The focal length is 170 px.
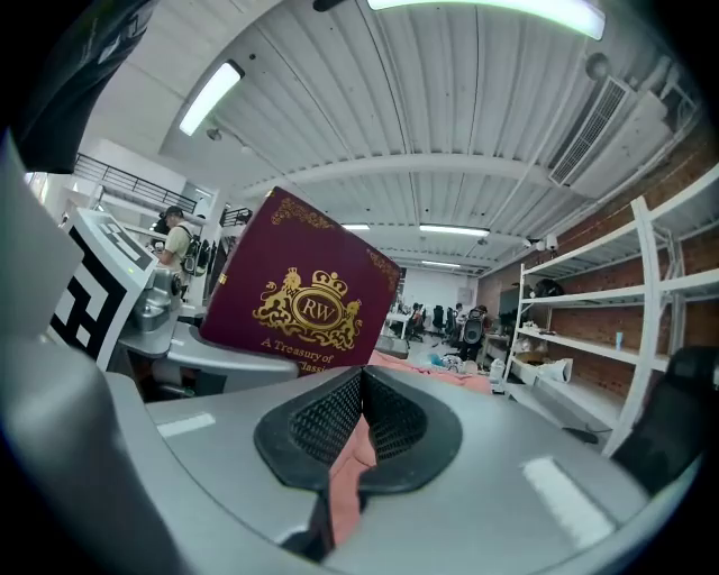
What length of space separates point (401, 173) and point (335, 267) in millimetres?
2494

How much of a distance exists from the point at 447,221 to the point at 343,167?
89.96 inches

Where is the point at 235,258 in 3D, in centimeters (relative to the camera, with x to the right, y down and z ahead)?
(-9.7, -1.9, 11.1)

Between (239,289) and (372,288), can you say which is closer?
(239,289)

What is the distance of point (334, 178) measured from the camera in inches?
82.60

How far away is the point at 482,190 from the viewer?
1.932 metres

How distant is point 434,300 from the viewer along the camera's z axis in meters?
5.012

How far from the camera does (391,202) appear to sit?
2.859 meters

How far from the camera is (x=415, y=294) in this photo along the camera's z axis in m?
5.241

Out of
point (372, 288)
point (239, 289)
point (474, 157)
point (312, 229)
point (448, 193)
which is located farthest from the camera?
point (448, 193)

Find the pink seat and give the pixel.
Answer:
[433,377]

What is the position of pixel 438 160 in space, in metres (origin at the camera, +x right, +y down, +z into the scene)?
(0.841, -1.368, 1.530)

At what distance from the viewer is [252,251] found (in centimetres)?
11.6

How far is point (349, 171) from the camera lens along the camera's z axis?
1926 mm

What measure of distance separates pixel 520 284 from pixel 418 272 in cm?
310.5

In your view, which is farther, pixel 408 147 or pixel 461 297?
pixel 461 297

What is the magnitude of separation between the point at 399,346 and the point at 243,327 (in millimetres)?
1884

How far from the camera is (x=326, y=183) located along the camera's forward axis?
2532 mm
